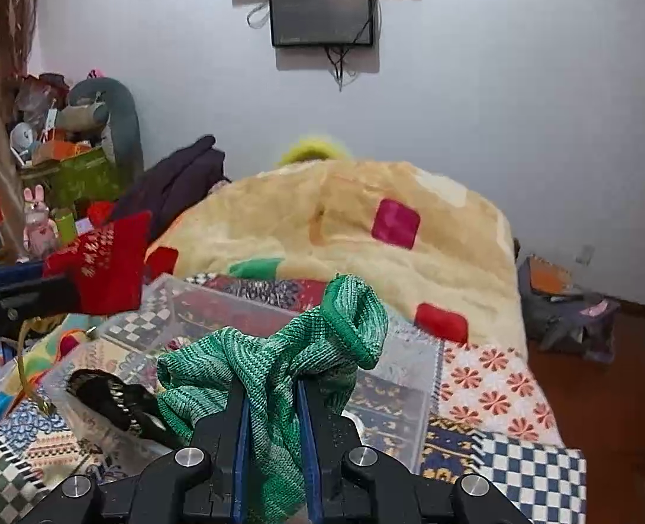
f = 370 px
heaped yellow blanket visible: Yes
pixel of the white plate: White plate not visible
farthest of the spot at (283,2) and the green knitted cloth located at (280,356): spot at (283,2)
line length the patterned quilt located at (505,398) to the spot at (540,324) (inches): 39
